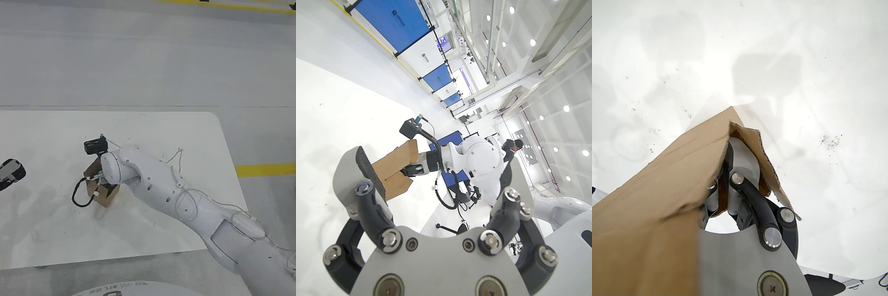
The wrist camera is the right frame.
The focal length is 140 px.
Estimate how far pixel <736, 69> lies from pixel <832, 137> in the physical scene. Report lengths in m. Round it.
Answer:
about 0.15 metres
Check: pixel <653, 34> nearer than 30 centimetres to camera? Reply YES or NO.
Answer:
YES
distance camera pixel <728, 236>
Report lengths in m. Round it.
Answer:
about 0.06 metres
